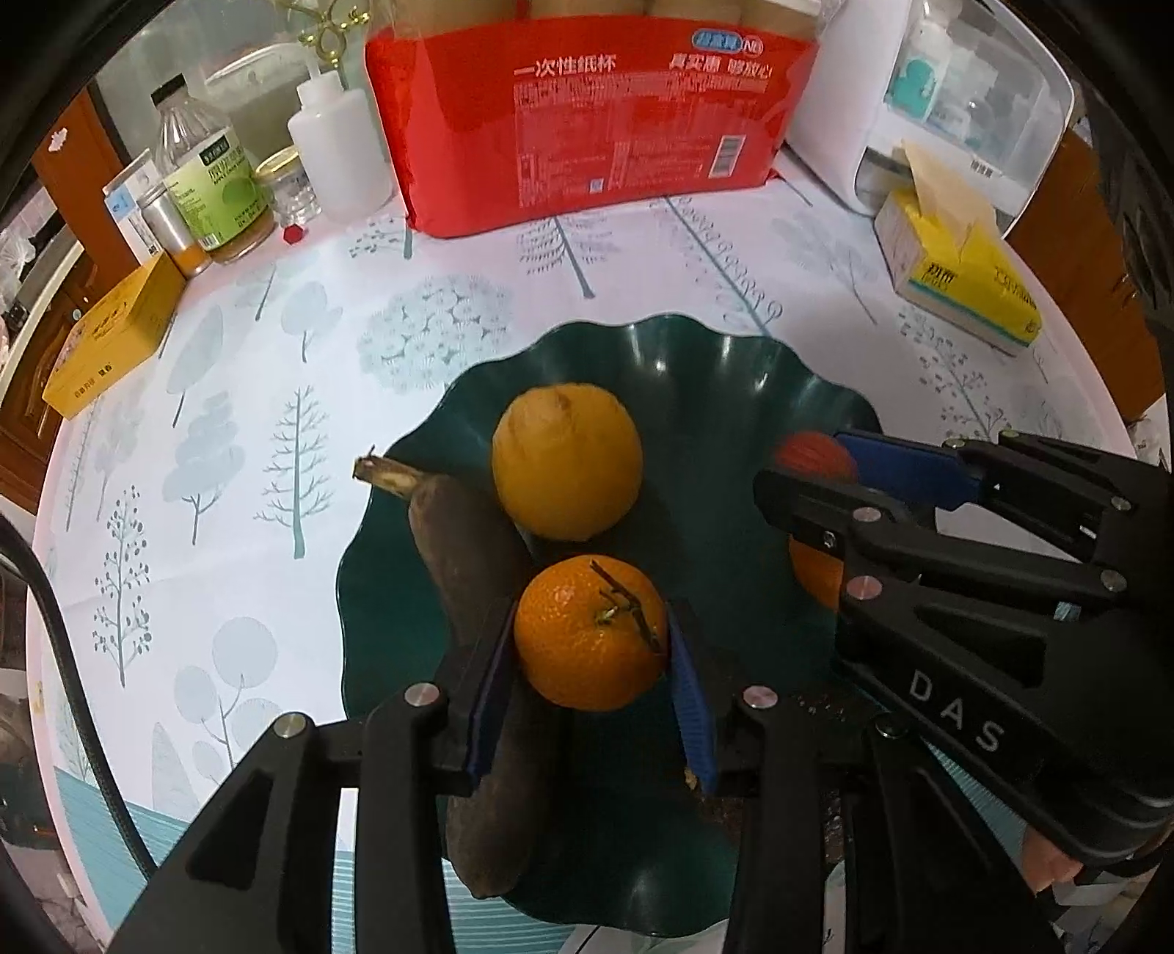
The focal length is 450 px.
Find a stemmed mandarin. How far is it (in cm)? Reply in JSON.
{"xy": [591, 643], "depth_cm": 9.5}
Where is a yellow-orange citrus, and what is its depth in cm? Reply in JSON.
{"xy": [566, 461], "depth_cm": 13.3}
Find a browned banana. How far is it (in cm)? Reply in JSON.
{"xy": [470, 558], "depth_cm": 13.9}
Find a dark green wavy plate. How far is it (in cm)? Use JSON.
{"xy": [676, 368], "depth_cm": 18.6}
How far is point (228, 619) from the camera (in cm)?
16.0
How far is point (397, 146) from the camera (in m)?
0.177
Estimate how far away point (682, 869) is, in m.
0.117
